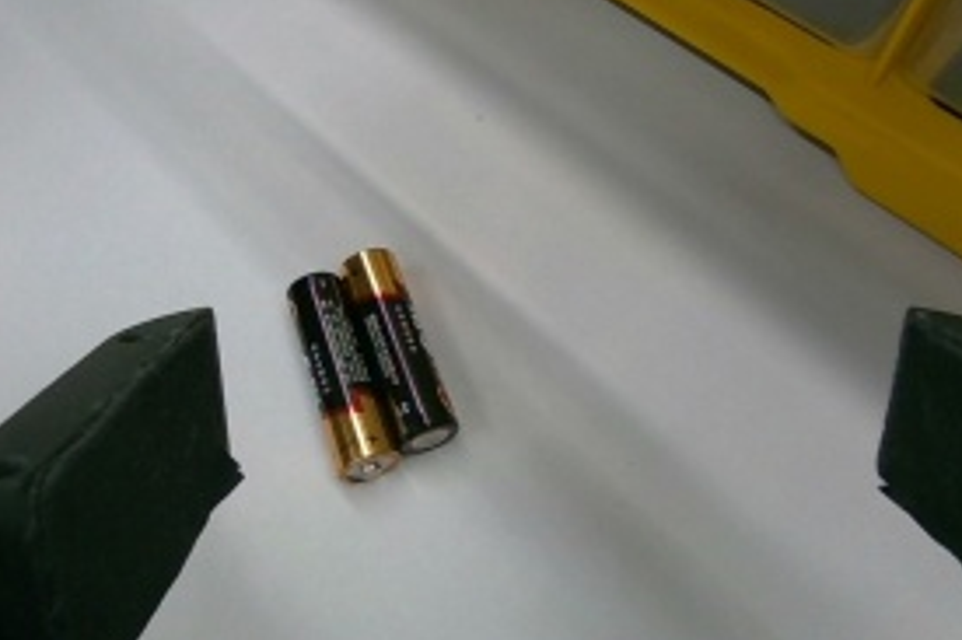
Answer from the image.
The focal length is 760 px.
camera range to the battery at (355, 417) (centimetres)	16.2
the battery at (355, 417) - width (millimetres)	12
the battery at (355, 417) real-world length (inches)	2.0
